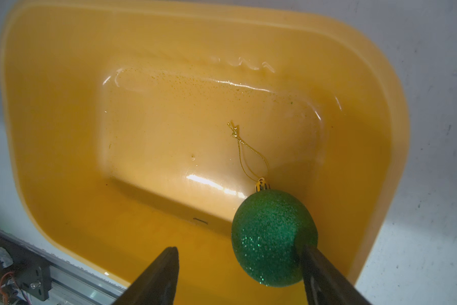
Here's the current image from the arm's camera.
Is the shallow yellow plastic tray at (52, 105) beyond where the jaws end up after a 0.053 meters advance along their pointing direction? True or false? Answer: True
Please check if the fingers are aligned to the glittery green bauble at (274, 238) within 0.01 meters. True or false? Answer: False
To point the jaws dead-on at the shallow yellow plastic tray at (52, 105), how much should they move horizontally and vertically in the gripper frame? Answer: Left 0.147 meters, then up 0.061 meters
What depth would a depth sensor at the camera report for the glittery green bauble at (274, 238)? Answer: 0.093 meters
